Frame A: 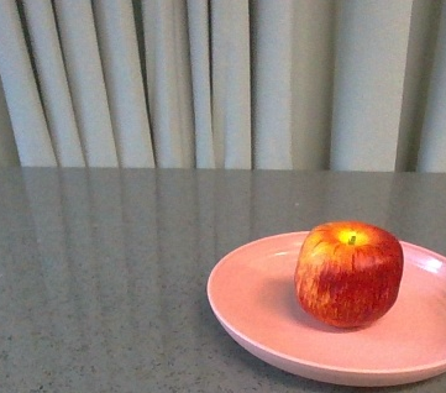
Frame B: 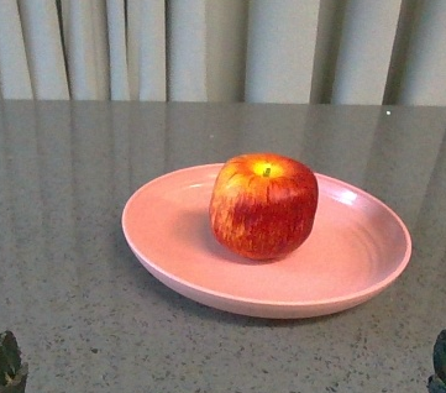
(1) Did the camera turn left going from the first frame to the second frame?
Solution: No.
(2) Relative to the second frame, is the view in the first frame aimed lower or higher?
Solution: Higher.
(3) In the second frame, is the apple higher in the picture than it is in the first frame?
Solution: Yes.
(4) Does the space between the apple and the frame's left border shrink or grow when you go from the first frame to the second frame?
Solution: Shrink.
